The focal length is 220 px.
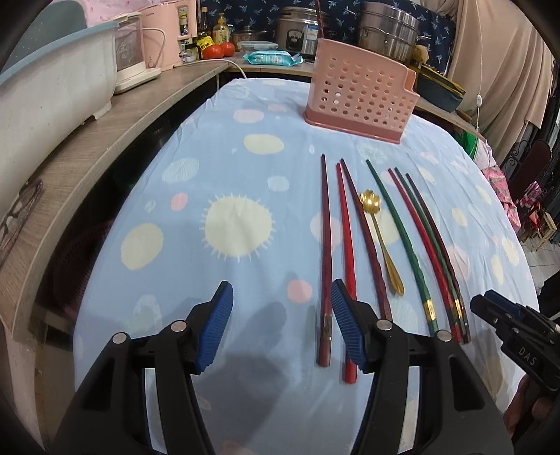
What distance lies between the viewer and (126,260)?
15.4 cm

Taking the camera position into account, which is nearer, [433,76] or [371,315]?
[371,315]

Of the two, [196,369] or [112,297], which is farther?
[112,297]

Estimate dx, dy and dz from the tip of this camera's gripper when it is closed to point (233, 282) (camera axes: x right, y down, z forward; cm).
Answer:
(-3.5, 0.7, 2.6)

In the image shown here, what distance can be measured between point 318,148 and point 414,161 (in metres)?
0.175

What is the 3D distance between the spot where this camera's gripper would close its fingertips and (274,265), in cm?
3.9

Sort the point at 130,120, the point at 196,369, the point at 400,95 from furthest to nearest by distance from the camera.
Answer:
the point at 400,95 > the point at 130,120 > the point at 196,369

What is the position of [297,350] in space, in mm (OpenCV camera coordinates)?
(11, 85, 131)

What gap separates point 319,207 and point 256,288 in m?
0.103

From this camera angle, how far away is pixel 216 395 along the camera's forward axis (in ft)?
0.343

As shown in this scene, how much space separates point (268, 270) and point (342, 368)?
94 millimetres

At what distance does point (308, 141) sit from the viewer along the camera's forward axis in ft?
0.933

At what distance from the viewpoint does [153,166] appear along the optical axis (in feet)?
0.754

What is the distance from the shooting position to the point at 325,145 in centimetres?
28.3

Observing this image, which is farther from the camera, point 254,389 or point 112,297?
point 112,297

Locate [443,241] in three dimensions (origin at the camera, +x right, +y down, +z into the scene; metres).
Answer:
(0.194, 0.017, 0.204)

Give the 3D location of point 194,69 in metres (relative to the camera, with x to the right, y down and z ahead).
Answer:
(-0.226, -0.413, 0.419)

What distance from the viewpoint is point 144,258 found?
158 mm

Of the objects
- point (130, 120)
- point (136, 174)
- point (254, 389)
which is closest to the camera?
point (254, 389)

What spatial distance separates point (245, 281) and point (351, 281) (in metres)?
0.084

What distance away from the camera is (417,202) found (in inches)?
9.21

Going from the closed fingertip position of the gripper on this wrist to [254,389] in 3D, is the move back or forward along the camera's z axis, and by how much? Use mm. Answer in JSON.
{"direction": "back", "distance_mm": 19}

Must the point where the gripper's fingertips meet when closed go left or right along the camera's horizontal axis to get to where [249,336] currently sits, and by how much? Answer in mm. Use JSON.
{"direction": "left", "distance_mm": 21}

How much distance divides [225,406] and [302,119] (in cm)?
37.9

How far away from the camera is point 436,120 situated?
63.3cm

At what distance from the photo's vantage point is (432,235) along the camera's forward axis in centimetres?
20.4

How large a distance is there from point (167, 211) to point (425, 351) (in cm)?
22.0
